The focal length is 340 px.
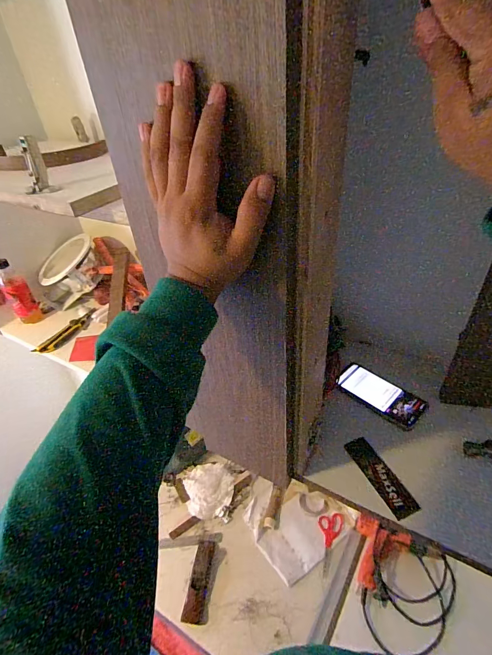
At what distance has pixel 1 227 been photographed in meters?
0.92

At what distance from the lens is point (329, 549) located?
3.280 ft

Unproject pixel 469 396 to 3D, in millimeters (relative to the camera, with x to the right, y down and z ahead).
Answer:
(387, 119, 589)

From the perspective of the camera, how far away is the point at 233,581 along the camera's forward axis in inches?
38.43

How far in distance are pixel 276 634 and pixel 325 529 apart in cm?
28.9

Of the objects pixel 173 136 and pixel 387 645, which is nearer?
pixel 173 136

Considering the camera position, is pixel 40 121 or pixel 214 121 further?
pixel 40 121

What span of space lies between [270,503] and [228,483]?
0.15 metres

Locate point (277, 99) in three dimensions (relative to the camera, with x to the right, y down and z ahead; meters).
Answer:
(0.021, -0.155, 0.231)

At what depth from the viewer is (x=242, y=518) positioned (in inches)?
42.58

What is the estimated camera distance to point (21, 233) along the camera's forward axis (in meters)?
0.97

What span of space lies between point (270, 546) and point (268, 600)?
0.13 meters

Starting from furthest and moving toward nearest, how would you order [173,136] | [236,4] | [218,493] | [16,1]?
1. [218,493]
2. [16,1]
3. [173,136]
4. [236,4]

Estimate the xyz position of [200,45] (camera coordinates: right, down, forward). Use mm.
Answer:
(-32, -198, 238)

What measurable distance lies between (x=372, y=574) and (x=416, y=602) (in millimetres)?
112

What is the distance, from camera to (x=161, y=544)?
3.332 feet

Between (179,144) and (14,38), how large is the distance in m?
0.91

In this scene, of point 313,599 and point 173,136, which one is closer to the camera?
point 173,136

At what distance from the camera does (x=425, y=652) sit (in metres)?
0.80

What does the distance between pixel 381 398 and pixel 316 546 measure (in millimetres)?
634

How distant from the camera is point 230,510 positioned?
109.7 centimetres

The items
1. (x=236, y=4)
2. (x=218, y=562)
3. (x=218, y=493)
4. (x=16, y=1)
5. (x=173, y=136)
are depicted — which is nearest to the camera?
(x=236, y=4)

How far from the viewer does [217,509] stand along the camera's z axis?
1.10 metres
